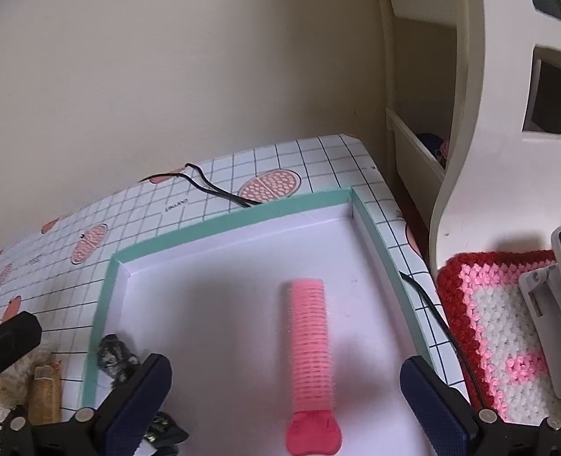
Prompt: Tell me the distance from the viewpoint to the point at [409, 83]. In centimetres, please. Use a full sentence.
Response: The point at [409, 83] lies at roughly 35.1 cm from the camera.

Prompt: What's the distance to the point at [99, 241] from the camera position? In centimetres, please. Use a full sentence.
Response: Relative to the camera, the point at [99, 241] sits at a depth of 31.0 cm.

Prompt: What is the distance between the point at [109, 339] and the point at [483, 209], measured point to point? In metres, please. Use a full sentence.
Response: The point at [109, 339] and the point at [483, 209] are 0.290 m apart.

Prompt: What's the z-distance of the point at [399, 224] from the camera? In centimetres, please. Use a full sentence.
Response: The point at [399, 224] has a depth from the camera of 22.7 cm.

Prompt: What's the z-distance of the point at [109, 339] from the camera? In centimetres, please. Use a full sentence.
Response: The range from the camera to the point at [109, 339] is 16.2 cm.

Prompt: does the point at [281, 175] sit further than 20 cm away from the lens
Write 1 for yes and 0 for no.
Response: 1

